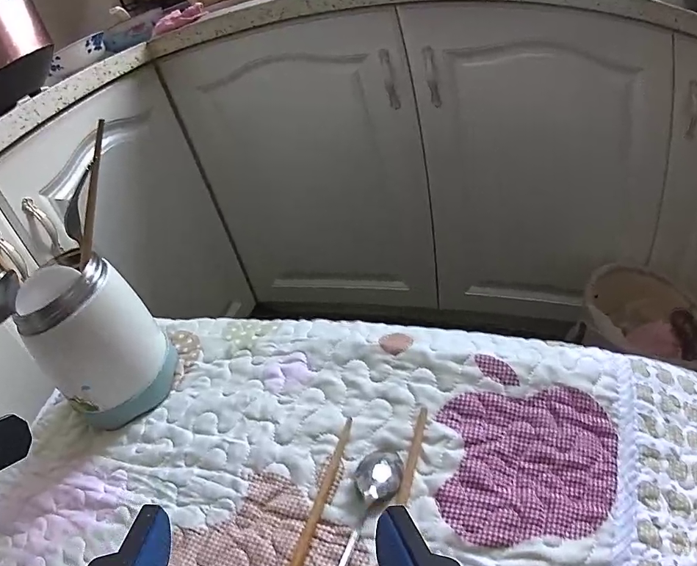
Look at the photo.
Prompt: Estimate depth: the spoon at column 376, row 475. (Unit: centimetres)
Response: roughly 26.2 centimeters

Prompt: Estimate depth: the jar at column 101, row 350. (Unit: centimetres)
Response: roughly 29.3 centimeters

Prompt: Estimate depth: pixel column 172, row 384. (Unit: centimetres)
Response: roughly 35.3 centimeters

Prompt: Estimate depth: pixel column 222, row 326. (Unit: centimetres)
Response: roughly 40.3 centimeters

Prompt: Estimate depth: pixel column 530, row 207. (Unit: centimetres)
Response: roughly 80.8 centimeters

